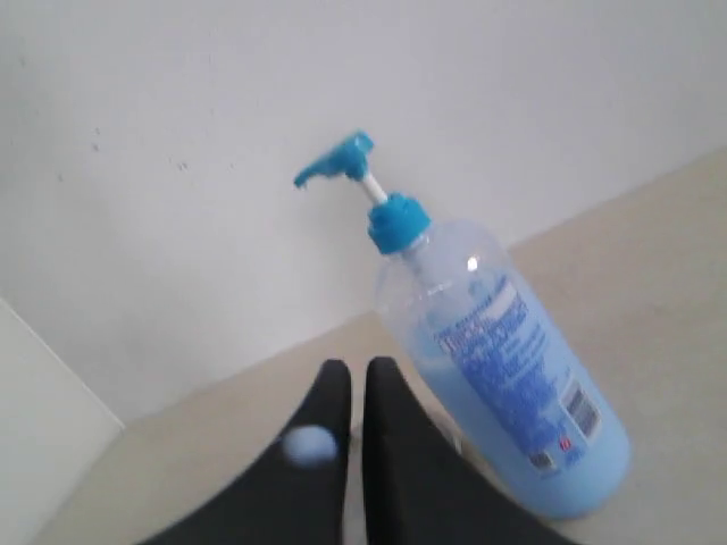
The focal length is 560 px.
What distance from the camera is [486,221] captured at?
613 mm

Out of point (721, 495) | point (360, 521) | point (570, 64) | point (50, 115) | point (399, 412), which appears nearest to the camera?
point (399, 412)

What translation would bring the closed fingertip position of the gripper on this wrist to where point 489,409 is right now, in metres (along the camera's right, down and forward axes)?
(0.064, 0.046, 0.157)

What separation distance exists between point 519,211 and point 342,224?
0.197m

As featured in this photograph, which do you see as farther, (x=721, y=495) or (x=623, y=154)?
(x=623, y=154)

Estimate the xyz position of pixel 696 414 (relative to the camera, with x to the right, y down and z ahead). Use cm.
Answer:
(18.5, 9.0, 31.1)

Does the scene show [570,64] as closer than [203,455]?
Yes

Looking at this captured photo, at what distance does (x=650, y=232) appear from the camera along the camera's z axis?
0.484 m

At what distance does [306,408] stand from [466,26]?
485mm

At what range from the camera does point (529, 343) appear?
27.8 centimetres

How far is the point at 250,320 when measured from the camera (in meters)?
0.741

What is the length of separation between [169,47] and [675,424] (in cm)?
54.7

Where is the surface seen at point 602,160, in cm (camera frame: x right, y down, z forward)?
(24.1, -9.0, 56.3)

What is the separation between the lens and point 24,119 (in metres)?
0.661

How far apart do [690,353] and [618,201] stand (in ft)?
0.806

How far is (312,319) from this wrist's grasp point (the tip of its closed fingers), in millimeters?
608

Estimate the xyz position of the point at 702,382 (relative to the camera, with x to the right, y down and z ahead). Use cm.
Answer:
(19.8, 7.6, 32.7)

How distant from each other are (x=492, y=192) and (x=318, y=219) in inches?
7.76

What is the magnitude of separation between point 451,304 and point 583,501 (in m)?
0.132

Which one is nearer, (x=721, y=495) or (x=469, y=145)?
(x=721, y=495)

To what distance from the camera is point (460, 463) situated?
3.11 inches

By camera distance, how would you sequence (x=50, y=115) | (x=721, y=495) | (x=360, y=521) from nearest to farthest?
(x=721, y=495) < (x=360, y=521) < (x=50, y=115)

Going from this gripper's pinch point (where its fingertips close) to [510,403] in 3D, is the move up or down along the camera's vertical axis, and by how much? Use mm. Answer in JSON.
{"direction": "down", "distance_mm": 43}

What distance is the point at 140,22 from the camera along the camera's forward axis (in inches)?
22.49

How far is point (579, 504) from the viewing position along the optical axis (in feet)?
0.971

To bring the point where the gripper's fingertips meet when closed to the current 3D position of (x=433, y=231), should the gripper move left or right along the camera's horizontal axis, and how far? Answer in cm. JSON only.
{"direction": "right", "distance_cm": 3.7}

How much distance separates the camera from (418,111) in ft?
1.838
